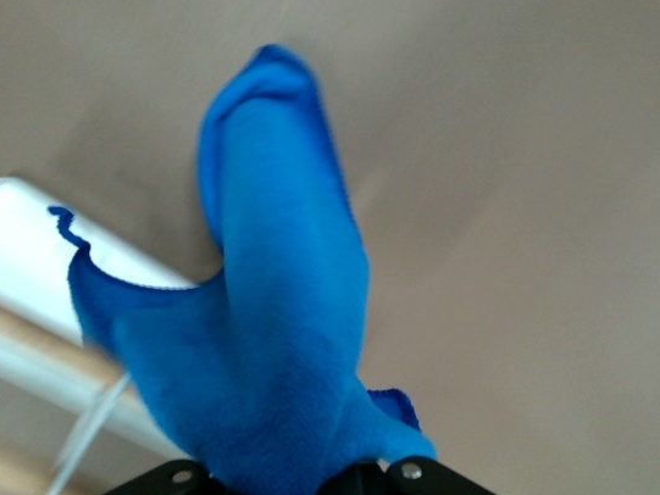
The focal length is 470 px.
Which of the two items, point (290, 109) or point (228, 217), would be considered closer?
point (228, 217)

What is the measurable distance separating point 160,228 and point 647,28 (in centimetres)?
40.6

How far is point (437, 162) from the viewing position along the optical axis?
0.351 m

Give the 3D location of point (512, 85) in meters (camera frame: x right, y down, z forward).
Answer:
(0.139, -0.123, 0.353)

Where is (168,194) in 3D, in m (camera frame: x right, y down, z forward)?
(-0.106, -0.035, 0.315)

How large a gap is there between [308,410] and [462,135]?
290 mm

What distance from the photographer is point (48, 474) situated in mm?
332

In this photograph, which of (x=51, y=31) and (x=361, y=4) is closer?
(x=51, y=31)

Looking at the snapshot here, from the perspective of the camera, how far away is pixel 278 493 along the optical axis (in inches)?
3.85

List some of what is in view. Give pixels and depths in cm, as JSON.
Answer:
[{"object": "towel", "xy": [277, 310], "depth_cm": 15.0}]

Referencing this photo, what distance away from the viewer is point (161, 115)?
30.5 cm

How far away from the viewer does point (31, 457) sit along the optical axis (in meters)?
0.327

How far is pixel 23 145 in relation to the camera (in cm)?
29.1

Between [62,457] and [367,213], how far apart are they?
0.897 feet

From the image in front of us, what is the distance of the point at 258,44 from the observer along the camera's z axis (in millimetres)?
309

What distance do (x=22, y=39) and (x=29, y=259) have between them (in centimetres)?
13.2

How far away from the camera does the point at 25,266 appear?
301 mm

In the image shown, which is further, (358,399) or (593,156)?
(593,156)
